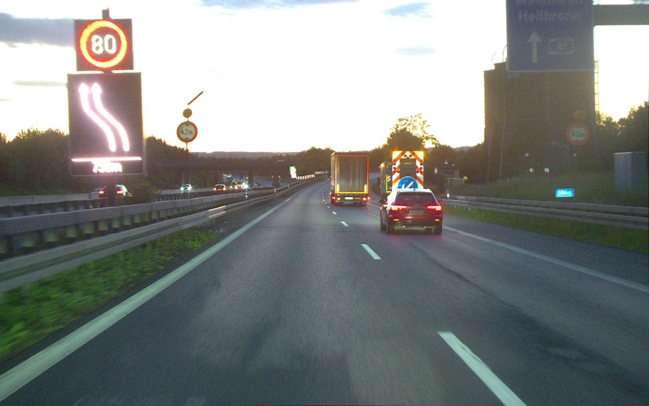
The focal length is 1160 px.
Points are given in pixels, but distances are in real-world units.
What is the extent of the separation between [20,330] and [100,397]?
385 cm

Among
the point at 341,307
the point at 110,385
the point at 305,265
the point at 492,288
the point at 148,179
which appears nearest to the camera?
the point at 110,385

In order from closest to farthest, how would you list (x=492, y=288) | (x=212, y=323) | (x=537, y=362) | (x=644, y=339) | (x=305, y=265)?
(x=537, y=362) < (x=644, y=339) < (x=212, y=323) < (x=492, y=288) < (x=305, y=265)

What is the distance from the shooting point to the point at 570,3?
39241 millimetres

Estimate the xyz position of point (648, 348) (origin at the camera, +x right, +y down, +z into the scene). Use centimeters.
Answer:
(311, 142, 1107)

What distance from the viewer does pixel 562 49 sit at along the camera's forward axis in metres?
39.2

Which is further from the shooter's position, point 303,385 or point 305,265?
point 305,265

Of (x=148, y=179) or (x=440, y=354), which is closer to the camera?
(x=440, y=354)

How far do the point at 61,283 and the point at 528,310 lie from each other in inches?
248

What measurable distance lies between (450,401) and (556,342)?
3.71 meters

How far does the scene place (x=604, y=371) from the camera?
973cm

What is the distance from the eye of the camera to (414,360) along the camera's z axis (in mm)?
10265

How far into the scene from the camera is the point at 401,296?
1625cm

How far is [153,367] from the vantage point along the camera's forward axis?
32.4ft

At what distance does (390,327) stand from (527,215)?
33610mm

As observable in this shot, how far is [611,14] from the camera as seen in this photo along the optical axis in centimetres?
3950

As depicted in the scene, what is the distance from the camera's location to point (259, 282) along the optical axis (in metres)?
18.8

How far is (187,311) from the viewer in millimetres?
14265

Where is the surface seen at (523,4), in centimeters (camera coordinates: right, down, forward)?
(682, -654, 3927)

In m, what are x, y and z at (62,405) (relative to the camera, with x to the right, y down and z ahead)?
(-1.83, 1.44, 8.18)

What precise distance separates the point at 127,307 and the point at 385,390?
6522 millimetres

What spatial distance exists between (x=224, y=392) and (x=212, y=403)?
0.49 metres
